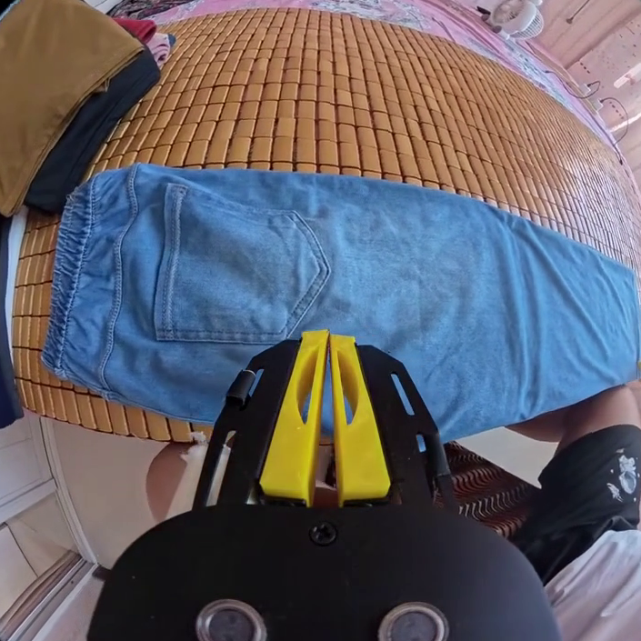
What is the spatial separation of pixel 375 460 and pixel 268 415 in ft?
0.119

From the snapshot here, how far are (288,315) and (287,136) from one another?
0.230 m

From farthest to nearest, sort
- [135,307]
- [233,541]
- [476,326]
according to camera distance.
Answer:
[476,326]
[135,307]
[233,541]

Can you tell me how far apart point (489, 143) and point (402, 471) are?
0.527 m

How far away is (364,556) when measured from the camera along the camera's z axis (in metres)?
0.038

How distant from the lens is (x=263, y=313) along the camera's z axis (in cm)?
22.3

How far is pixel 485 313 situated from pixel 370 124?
0.297 metres

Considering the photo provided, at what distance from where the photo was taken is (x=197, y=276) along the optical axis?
0.212m

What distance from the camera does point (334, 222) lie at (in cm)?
24.4

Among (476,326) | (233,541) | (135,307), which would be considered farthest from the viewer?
(476,326)

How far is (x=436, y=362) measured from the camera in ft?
0.819

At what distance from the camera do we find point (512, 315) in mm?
271

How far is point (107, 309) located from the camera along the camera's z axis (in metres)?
0.201

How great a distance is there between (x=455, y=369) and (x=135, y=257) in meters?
0.343

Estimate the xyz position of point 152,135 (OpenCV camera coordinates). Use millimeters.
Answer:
(-236, -258, 258)

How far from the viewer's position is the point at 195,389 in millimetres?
210

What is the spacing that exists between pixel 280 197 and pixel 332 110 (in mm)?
184

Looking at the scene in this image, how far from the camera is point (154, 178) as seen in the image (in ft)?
0.667

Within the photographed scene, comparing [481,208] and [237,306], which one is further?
[481,208]

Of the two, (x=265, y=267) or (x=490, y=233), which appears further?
(x=490, y=233)

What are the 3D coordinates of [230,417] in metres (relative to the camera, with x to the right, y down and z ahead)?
(-0.030, 0.031, 0.077)

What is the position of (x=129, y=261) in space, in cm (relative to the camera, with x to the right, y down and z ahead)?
(-18.1, -5.7, 20.1)

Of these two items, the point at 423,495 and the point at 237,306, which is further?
the point at 237,306
